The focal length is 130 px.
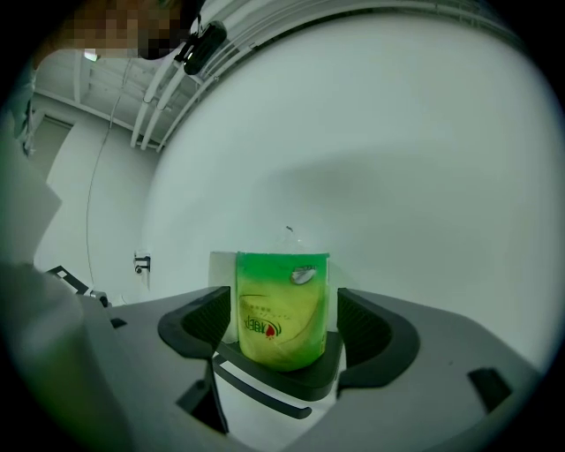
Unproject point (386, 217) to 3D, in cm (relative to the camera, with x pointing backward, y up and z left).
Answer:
(-12.6, 0.4, -12.0)

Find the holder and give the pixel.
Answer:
[290,377]

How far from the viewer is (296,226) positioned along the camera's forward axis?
7.26 inches

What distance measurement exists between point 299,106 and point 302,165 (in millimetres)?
151

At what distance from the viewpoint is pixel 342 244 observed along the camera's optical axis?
0.148 meters

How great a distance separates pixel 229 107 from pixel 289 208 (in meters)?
0.537

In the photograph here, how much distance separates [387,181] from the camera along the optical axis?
129mm

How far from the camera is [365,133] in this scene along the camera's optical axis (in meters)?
0.148

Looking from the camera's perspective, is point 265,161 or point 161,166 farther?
point 161,166

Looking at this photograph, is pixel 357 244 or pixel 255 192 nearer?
pixel 357 244

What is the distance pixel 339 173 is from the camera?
0.163m

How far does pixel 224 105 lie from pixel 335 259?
2.324ft

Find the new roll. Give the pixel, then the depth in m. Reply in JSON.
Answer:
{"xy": [281, 304], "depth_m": 0.098}

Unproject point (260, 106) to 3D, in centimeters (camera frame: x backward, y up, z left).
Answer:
(-29.1, 31.2, 5.2)

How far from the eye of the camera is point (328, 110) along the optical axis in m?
0.183

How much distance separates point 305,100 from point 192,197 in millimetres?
420

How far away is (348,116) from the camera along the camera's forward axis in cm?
16.4

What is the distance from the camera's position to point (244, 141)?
0.950 ft

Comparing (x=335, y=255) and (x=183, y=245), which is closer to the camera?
(x=335, y=255)
